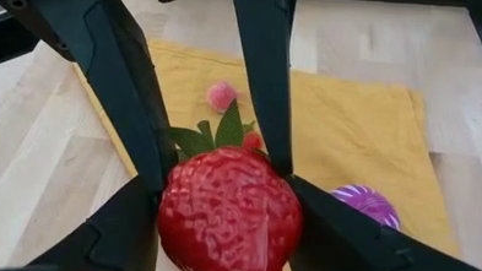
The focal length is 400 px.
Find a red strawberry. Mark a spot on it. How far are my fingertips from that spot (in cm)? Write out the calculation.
Where the fingertips would meet: at (227, 195), depth: about 11.0 cm
Red strawberry: at (229, 215), depth: about 8.0 cm
Ahead = object depth - fingertip depth = 8.0 - 11.0 = -3.0 cm
Right of the fingertips: about -0.2 cm
Down from the fingertips: about -0.1 cm
Straight-line distance = sqrt(ahead^2 + right^2 + down^2) = sqrt((-3.0)^2 + (-0.2)^2 + (-0.1)^2) = 3.0 cm
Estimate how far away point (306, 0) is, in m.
0.535
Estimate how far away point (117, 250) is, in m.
0.065
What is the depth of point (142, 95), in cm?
10.0
